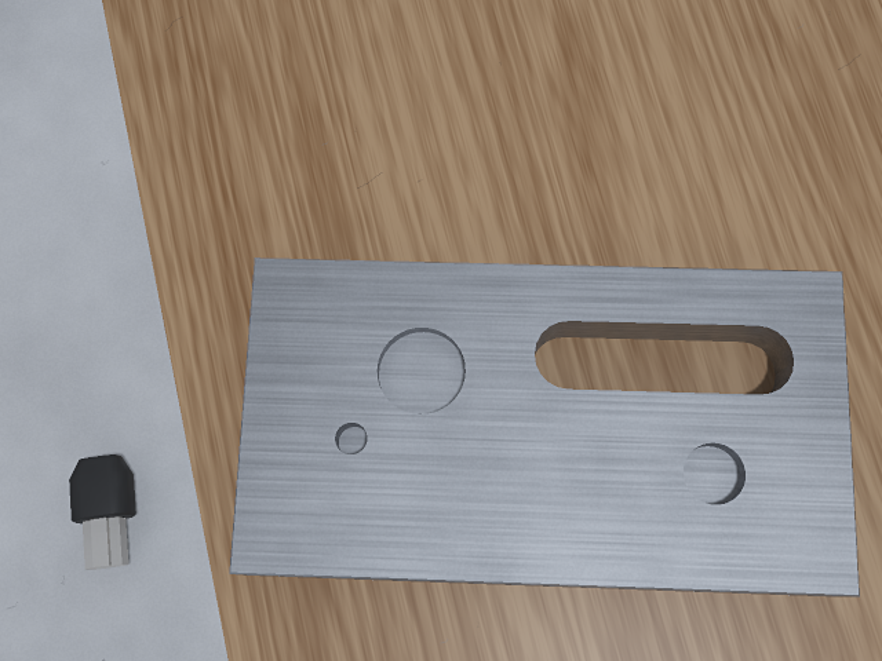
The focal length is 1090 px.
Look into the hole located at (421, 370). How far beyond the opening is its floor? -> 6 mm.
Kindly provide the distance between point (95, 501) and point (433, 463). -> 106 mm.
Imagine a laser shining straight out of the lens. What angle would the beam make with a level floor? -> 76°.
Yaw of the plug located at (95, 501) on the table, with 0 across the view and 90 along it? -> 82°.
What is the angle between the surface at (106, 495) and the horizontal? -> 4°.
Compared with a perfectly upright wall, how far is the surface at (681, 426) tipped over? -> 90°.
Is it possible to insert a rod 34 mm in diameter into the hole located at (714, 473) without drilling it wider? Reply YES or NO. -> NO.
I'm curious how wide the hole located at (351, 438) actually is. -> 10 mm.
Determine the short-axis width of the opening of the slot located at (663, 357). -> 22 mm.
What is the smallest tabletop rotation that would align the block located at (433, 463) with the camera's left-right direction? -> 2°.
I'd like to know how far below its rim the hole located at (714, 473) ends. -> 8 mm.
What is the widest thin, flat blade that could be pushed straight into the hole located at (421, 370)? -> 27 mm.
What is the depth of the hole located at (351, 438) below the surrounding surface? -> 9 mm.
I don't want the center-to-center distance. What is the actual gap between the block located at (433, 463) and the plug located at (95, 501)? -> 35 mm.
